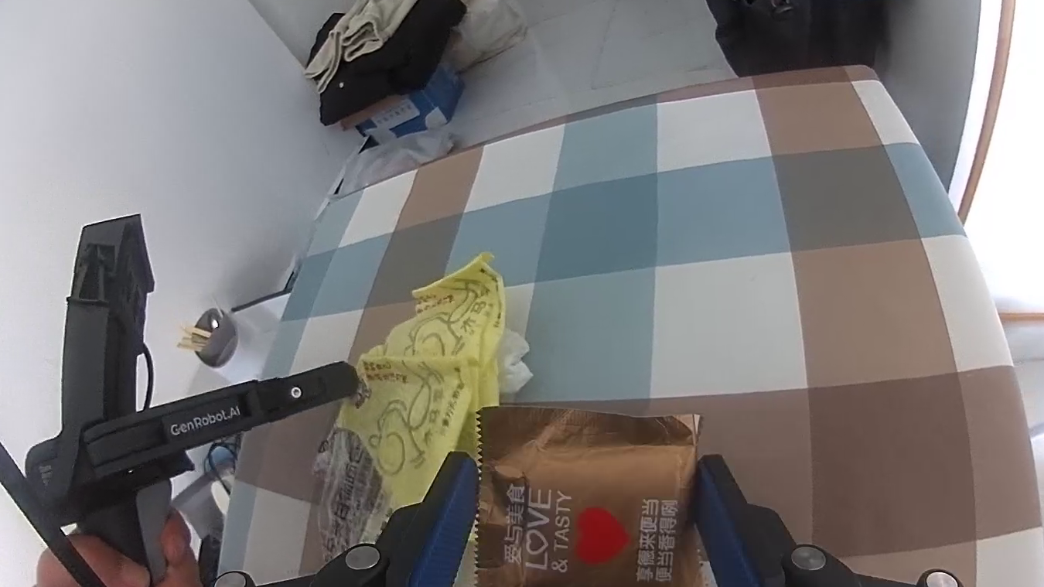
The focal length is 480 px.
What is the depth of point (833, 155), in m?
0.21
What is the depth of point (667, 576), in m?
0.11
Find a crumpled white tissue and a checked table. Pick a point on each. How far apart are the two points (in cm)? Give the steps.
Crumpled white tissue: at (516, 364), depth ≈ 21.7 cm
Checked table: at (845, 267), depth ≈ 18.0 cm
Offset across the image ≈ 14.8 cm
Depth offset = 21.7 - 18.0 = 3.7 cm
Total distance = sqrt(offset across the image^2 + depth offset^2) = sqrt(14.8^2 + 3.7^2) = 15.3 cm
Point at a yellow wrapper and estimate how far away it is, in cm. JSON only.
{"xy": [435, 376], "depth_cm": 19.9}
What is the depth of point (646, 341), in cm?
20.2
